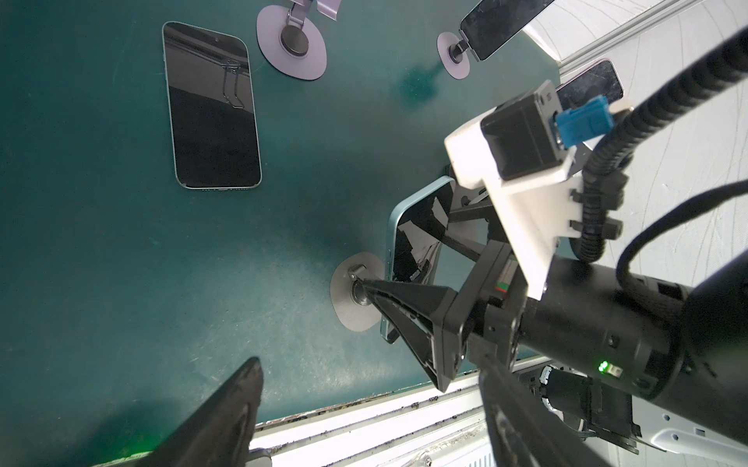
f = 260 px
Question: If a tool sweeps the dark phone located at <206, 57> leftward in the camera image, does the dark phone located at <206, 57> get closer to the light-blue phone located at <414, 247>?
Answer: no

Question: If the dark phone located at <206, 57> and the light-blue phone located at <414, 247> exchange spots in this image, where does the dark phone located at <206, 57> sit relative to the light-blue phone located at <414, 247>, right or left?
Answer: right

